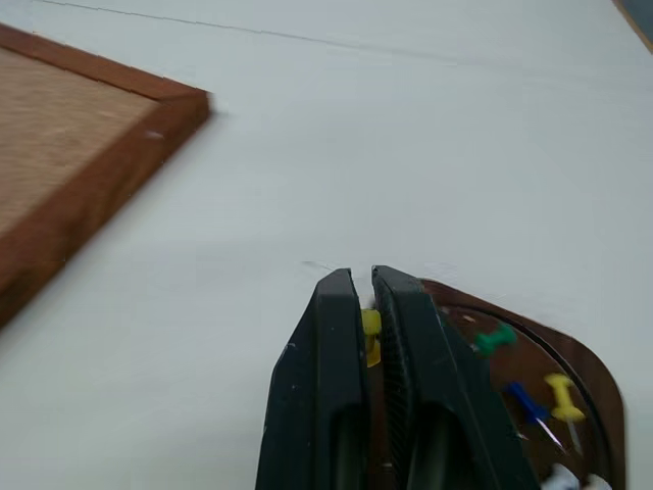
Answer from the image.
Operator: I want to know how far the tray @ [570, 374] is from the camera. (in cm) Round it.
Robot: 14 centimetres.
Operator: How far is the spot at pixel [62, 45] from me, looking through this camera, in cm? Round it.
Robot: 23 centimetres.
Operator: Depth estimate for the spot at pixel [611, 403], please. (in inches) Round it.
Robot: 5 inches.
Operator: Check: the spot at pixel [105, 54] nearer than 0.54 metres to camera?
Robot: Yes.
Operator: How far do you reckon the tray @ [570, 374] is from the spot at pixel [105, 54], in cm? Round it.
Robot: 29 centimetres.
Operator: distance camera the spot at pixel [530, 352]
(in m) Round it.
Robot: 0.15 metres.
